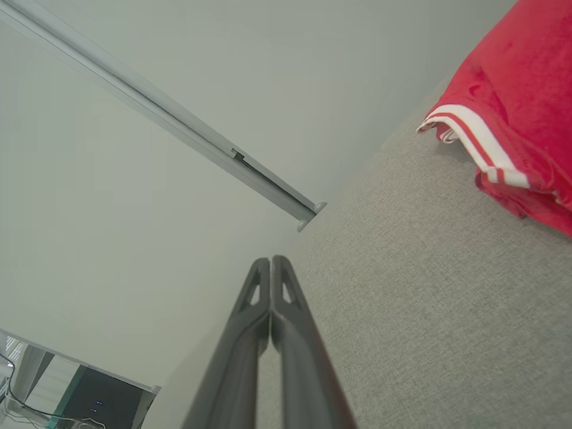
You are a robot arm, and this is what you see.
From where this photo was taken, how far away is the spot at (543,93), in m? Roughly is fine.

0.18 m

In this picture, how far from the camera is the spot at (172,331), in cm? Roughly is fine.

99 cm

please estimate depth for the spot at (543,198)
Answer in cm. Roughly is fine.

18 cm

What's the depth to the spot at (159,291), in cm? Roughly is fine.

91 cm

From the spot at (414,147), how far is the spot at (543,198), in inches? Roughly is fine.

7 in

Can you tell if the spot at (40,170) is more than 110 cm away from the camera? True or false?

false

